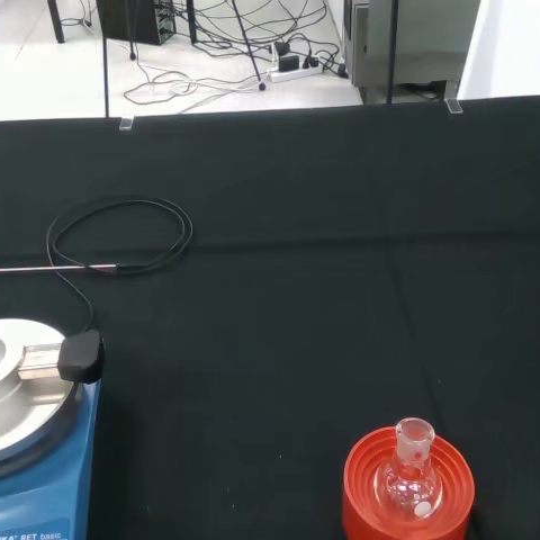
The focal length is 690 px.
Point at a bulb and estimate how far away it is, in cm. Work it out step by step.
Pixel: (407, 484)
Opposite edges: (378, 469), (433, 469)
Apparent span = 433 - 378 = 55 px
Physical span ≈ 4.0 cm
Depth = focal length × physical span / apparent span = 690 × 4.0 / 55 = 50.2 cm
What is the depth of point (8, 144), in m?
0.982
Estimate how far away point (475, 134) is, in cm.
98.6
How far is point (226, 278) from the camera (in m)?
0.756
